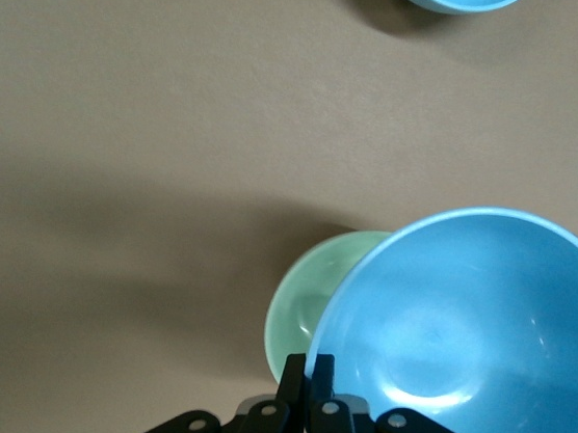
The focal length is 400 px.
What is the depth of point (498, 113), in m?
0.318
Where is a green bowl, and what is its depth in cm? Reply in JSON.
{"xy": [306, 289], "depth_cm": 24.4}
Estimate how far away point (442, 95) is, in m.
0.304
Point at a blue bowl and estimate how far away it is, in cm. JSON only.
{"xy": [481, 320], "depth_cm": 19.0}
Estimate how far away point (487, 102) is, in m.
0.314
